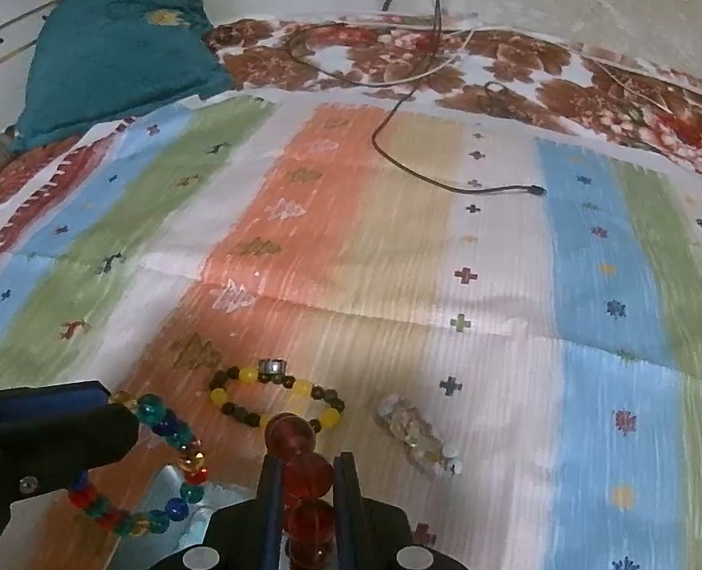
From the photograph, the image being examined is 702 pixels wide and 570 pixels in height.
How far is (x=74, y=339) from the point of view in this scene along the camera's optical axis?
1.166ft

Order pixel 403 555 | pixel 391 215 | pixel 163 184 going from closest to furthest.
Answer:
pixel 403 555
pixel 391 215
pixel 163 184

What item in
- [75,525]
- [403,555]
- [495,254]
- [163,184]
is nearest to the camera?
[403,555]

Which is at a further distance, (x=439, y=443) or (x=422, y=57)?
(x=422, y=57)

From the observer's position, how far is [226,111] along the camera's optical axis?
2.193ft

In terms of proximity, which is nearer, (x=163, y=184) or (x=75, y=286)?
(x=75, y=286)

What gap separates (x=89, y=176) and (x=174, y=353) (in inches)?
15.65

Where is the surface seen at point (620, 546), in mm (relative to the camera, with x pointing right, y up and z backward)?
(179, -157, -226)

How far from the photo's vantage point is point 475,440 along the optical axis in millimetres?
289

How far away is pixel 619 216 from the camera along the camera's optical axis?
1.577ft

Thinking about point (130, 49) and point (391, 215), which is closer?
point (391, 215)

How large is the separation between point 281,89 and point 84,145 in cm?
33.8

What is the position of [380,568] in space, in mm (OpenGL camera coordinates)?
(6, -51, -73)

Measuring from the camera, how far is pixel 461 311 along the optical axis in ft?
1.216

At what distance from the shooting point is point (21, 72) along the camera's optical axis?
78.9 cm

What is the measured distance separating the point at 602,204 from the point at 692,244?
128 mm

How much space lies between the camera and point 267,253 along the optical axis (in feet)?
1.401

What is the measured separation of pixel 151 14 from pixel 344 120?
614 mm

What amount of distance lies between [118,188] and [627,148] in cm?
74.0

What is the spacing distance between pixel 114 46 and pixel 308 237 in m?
0.678

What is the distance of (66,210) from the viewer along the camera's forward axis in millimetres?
515

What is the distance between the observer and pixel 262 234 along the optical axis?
0.447m

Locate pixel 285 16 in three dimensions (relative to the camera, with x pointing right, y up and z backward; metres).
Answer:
(-0.135, 0.628, -0.935)
